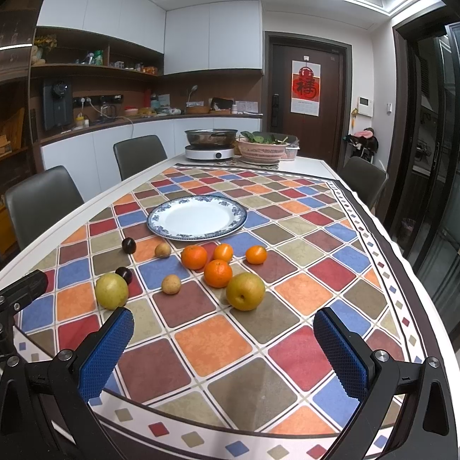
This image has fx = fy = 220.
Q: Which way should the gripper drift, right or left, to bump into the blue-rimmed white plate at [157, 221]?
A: left
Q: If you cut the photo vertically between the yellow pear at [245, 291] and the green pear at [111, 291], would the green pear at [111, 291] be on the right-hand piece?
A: no
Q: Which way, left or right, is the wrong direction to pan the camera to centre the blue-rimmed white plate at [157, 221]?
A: right
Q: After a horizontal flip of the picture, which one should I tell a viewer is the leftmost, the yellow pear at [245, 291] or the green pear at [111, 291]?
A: the yellow pear
